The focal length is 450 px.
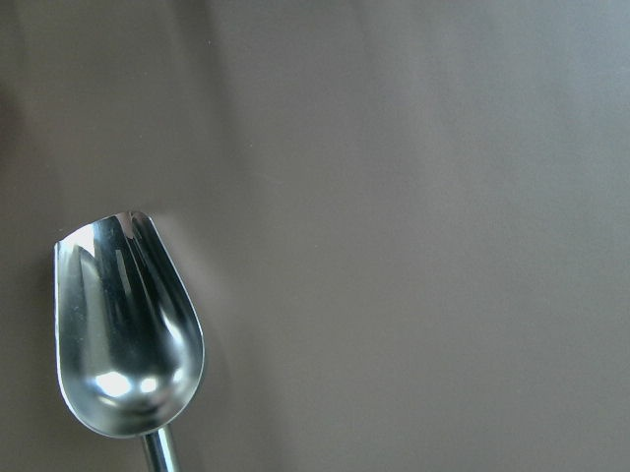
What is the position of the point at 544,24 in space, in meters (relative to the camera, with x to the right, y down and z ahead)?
(0.165, -0.152, 0.328)

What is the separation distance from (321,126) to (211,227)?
0.109 m

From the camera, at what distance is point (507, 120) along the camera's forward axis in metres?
0.328

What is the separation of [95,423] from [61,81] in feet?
0.786

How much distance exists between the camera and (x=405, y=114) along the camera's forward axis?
329 millimetres

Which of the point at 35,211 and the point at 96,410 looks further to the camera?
the point at 35,211

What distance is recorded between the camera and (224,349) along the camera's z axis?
33.1 cm

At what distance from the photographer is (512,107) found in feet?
1.077

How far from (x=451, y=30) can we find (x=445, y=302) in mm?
196

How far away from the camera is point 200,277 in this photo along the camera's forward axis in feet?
1.088

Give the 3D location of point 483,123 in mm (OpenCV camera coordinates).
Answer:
(121, -80, 329)

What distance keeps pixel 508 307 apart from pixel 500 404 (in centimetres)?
7.1

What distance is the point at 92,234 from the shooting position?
319 mm

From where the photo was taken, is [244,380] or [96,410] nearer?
[96,410]

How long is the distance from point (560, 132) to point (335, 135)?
163mm

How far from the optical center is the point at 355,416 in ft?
1.086

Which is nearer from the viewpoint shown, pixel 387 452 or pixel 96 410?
pixel 96 410

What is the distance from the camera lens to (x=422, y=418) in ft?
1.085

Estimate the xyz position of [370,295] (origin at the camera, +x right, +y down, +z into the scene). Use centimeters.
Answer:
(3.9, 4.4, 33.0)

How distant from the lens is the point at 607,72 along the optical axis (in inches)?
12.90
